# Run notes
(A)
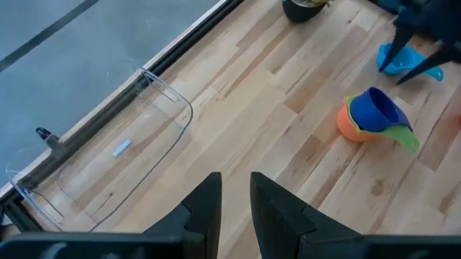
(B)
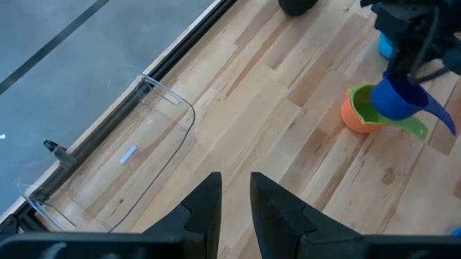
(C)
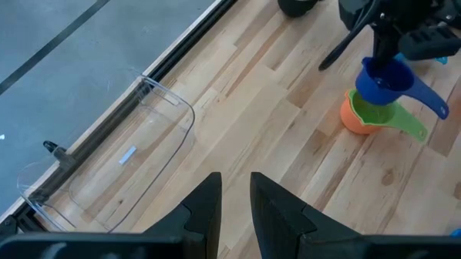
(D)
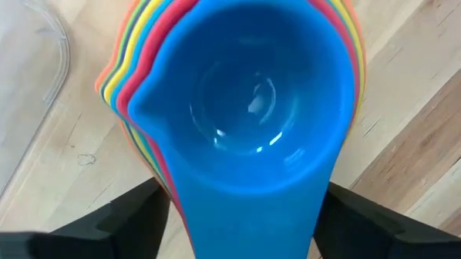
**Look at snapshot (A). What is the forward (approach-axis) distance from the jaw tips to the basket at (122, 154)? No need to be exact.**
337 mm

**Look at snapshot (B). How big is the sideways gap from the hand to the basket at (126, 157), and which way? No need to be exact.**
184 mm left

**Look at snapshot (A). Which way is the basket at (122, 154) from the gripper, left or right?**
Left

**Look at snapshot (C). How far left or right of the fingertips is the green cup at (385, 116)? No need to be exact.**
277 mm right

